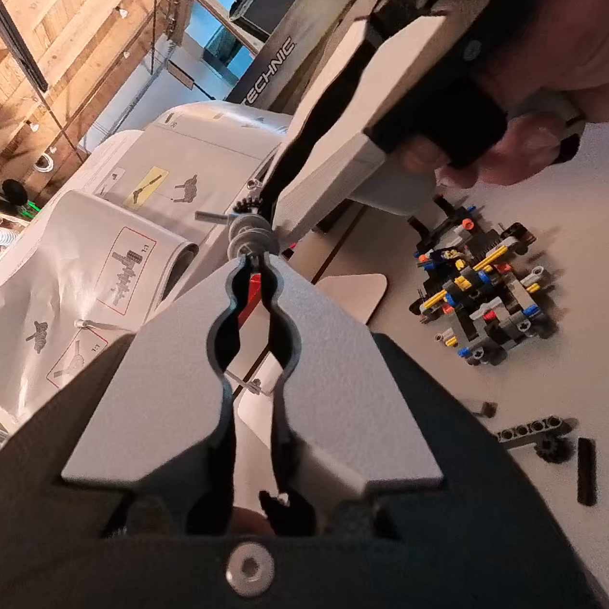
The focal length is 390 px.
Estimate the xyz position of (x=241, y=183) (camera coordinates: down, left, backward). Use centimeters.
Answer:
(-12.9, 7.2, -40.5)

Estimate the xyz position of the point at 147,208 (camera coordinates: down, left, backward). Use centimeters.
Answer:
(-10.9, 18.0, -41.6)

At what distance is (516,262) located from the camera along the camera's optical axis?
1.057ft

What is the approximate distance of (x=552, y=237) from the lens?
0.31 metres

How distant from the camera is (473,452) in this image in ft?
0.24

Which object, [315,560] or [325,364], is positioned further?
[325,364]

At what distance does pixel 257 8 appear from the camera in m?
0.74

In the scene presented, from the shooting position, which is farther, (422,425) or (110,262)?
(110,262)

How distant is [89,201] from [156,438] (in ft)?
1.41

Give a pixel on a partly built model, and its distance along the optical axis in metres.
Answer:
(483,297), 0.312 metres

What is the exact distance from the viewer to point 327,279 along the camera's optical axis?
1.810ft

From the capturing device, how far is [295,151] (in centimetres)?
17.9

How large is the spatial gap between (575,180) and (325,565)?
14.36 inches

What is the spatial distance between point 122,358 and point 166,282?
0.941ft

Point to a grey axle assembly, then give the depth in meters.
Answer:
(250, 237), 0.151 meters

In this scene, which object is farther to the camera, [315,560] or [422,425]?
[422,425]

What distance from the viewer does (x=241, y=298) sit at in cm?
12.1

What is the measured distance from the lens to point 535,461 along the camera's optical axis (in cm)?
22.5

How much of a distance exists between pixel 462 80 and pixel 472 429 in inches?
4.76
